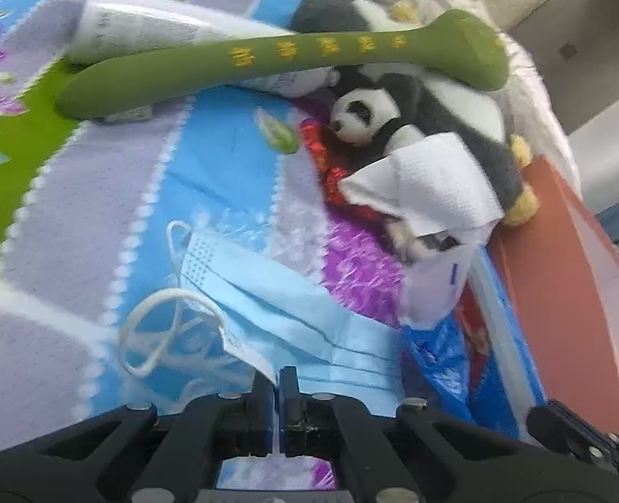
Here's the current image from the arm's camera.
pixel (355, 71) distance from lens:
359 mm
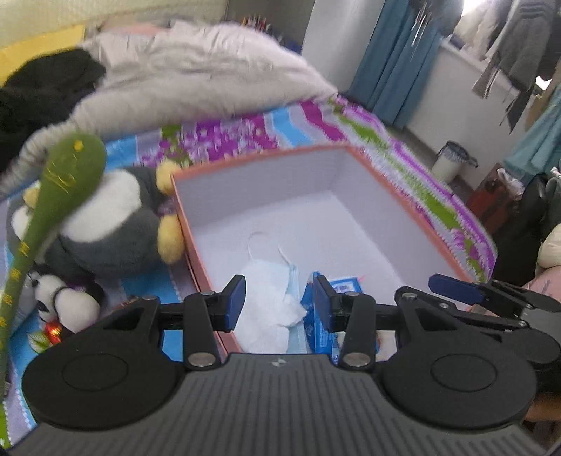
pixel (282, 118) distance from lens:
643 mm
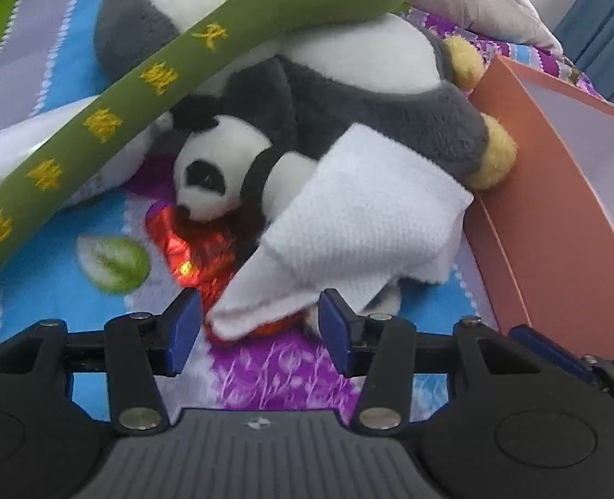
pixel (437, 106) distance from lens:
240 mm
